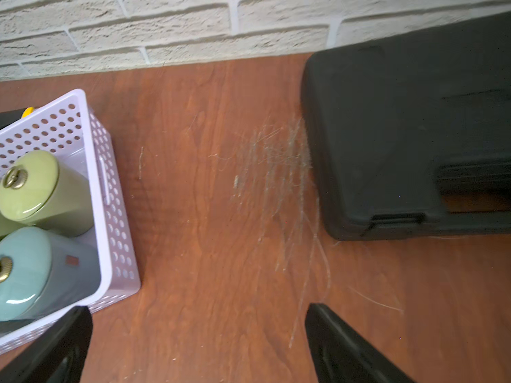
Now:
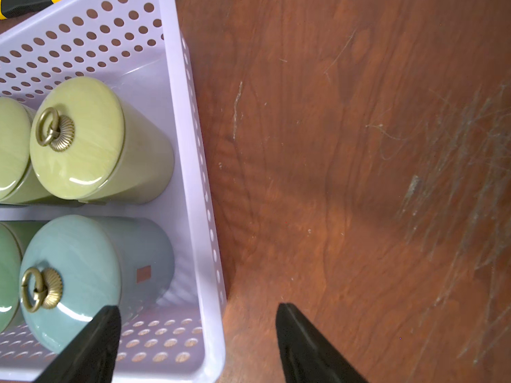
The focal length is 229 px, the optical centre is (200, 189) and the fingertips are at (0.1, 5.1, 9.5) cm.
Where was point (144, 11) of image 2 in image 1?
[77, 116]
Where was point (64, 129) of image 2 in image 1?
[21, 176]
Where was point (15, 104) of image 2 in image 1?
out of view
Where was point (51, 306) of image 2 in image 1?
[2, 280]
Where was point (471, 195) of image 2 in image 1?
[262, 178]
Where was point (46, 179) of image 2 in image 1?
[6, 209]
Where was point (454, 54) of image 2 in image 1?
[242, 116]
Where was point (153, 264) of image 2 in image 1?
[80, 258]
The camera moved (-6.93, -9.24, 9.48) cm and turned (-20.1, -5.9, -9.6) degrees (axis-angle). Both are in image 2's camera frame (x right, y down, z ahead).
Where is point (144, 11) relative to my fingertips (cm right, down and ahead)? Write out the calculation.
Same point in image 1: (77, 116)
Lens distortion: small
Without the rotation = (77, 116) rotated by (20.1, 5.9, 9.6) degrees = (107, -4)
Shift in x = 107 - 144 = -37 px
Pixels from centre = 107 - 200 = -93 px
Depth = (focal length · move right - pixels from centre · move ahead) / shift = (229 · (-6.93) - (-93) · 9.48) / (-37) = (-1586.97 - (-881.64)) / (-37) = -705.33 / (-37) = 19.1 cm
Right of the camera ≈ -4.6 cm
Down from the camera ≈ -13.8 cm
Offset = (right, down, depth) - fingertips = (-4.6, -13.8, 19.1) - (0.1, 5.1, 9.5) = (-4.7, -18.9, 9.6) cm
Between the fingers? no
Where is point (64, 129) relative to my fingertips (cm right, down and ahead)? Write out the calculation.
Same point in image 1: (21, 176)
Lens distortion: small
Without the rotation = (21, 176) rotated by (20.1, 5.9, 9.6) degrees = (51, 65)
Shift in y = 65 - 129 = -64 px
Pixels from centre = 65 - 189 = -124 px
Depth = (focal length · move down - pixels from centre · move ahead) / shift = (229 · (-9.24) - (-124) · 9.48) / (-64) = (-2115.96 - (-1175.52)) / (-64) = -940.44 / (-64) = 14.7 cm
Right of the camera ≈ -8.7 cm
Down from the camera ≈ -3.5 cm
Offset = (right, down, depth) - fingertips = (-8.7, -3.5, 14.7) - (0.1, 5.1, 9.5) = (-8.8, -8.6, 5.2) cm
Between the fingers? no
